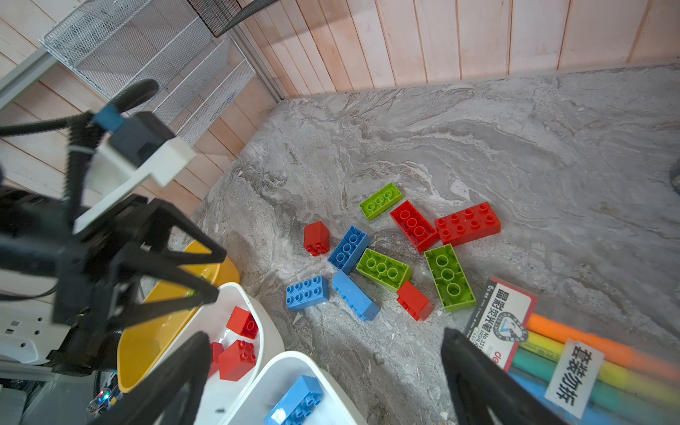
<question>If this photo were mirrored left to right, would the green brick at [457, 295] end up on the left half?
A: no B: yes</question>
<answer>B</answer>
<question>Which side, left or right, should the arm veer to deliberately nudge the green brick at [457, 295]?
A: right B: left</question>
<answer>A</answer>
